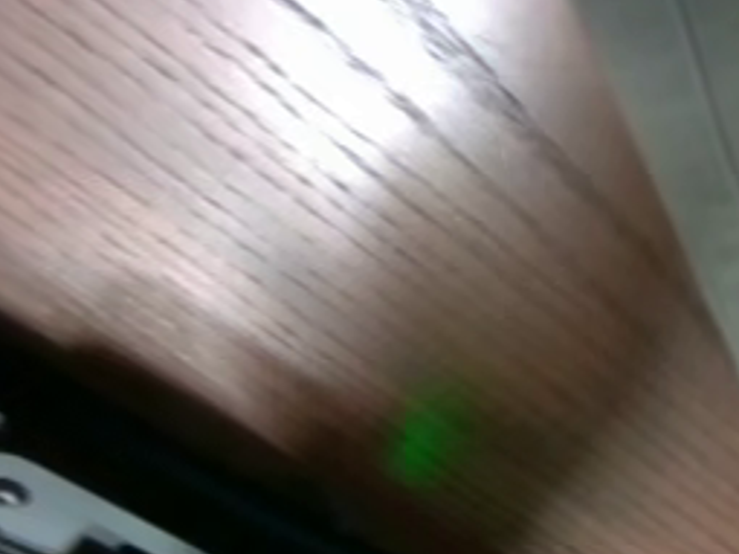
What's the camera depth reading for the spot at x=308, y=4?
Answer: ~17 centimetres
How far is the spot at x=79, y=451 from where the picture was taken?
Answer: ~24 centimetres
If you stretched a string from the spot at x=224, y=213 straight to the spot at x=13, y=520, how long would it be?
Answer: ~10 centimetres
